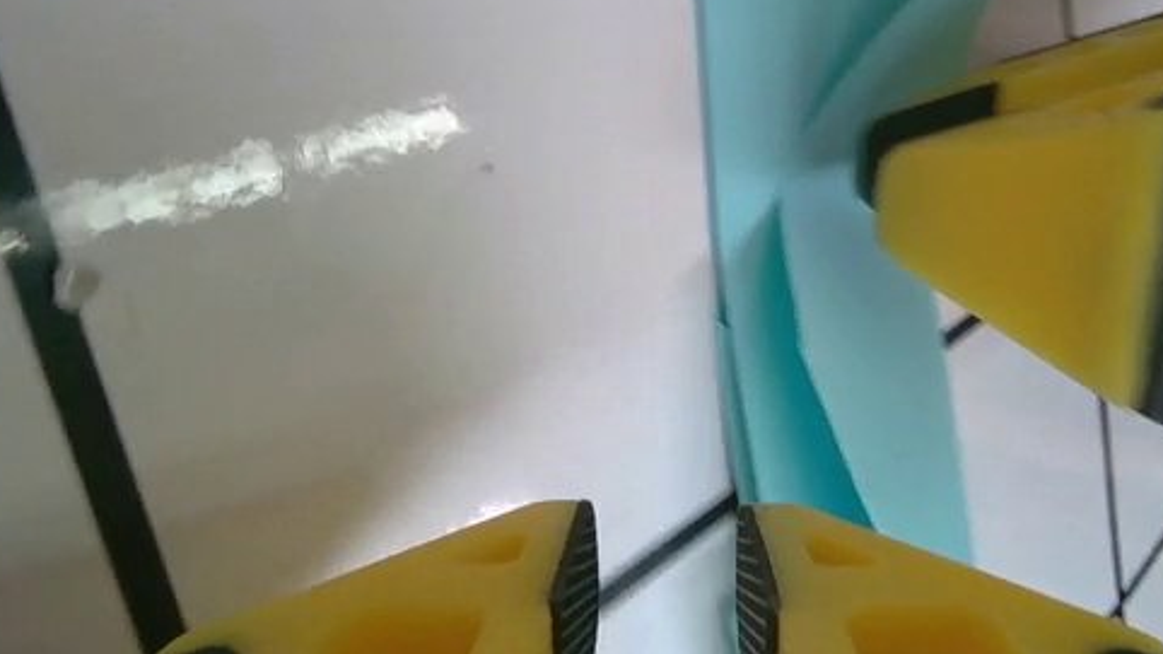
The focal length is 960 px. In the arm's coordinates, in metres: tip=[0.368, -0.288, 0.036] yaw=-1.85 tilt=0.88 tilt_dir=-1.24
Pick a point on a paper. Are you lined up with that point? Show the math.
Paper: at (816, 170)
Spot straight below the gripper: (514, 490)
Error right in the image ≈ 0.054 m
Error up in the image ≈ 0.039 m
Image right, in the arm's axes = (cos(yaw), sin(yaw)) = (cos(-1.85), sin(-1.85)) = (-0.276, -0.961)
Image up, in the arm's axes = (-sin(yaw), cos(yaw)) = (0.961, -0.276)
Move = error right · image right + error up · image up = 0.054 · (-0.276, -0.961) + 0.039 · (0.961, -0.276) = (0.023, -0.063) m
Goal = tip + move = (0.368, -0.288) + (0.023, -0.063) = (0.391, -0.351) m
Distance to move = √(0.023² + (-0.063)²) = 0.067 m
Lined up (within 0.02 m)? 0.067 ≥ 0.02, so no
